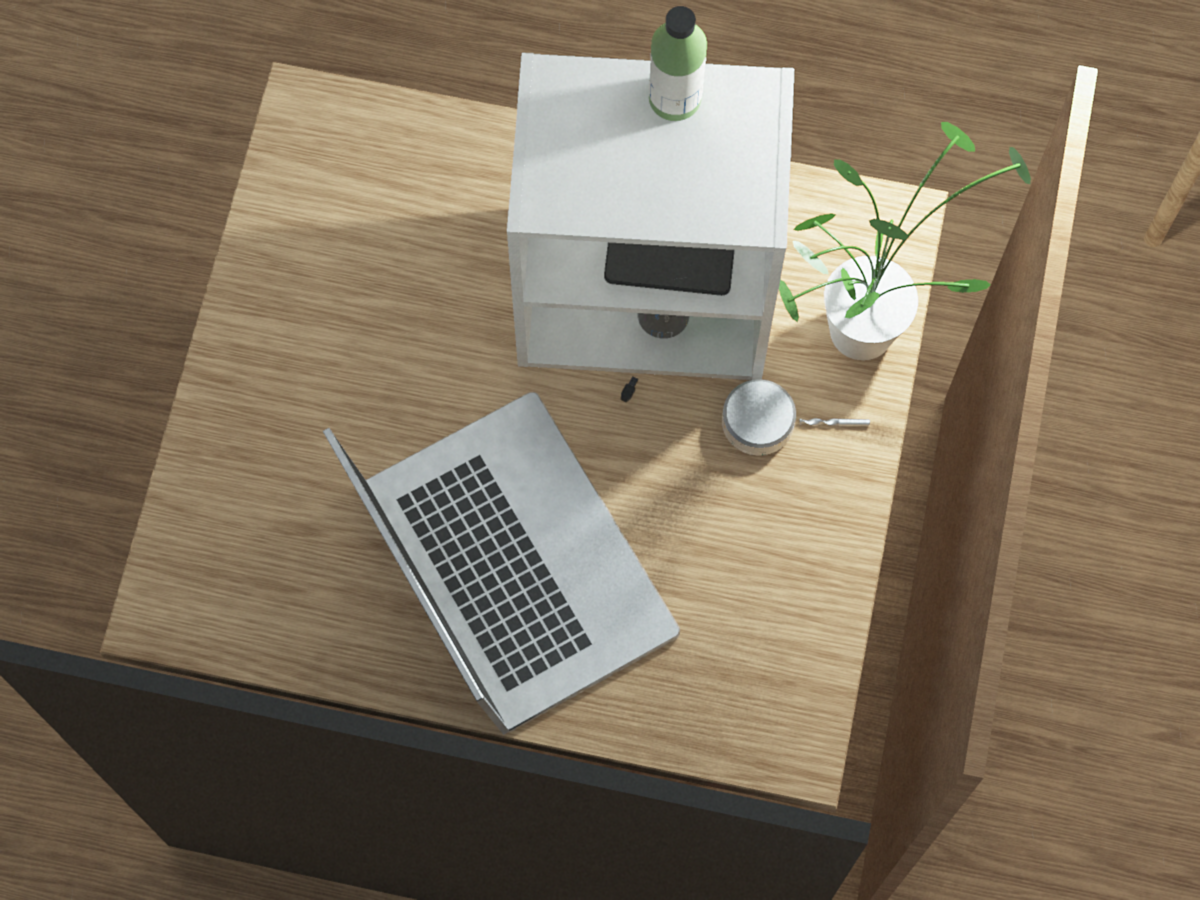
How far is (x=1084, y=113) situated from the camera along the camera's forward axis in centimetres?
252.1

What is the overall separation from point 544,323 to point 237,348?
1.202 feet

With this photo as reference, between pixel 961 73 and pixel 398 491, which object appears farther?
pixel 961 73

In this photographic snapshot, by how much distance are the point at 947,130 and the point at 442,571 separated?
0.75 metres

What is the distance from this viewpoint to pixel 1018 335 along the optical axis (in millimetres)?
2605

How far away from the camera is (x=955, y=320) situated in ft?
11.62

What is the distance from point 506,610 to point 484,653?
5.6 cm

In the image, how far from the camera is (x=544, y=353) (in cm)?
277.1

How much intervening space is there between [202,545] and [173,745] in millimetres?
284

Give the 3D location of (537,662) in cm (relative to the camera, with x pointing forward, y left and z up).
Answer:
(264.6, 7.1, -24.0)

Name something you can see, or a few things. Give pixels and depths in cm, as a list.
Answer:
- phone [670,268]: 259.9 cm

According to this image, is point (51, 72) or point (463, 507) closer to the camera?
point (463, 507)

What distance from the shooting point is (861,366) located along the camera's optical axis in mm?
2780

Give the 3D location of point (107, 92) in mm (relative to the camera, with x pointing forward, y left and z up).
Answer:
(3665, 771, 560)

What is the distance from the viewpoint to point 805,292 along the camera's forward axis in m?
2.56

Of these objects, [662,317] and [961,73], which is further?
[961,73]

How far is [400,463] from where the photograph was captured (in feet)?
8.94

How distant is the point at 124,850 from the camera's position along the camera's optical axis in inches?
128.76
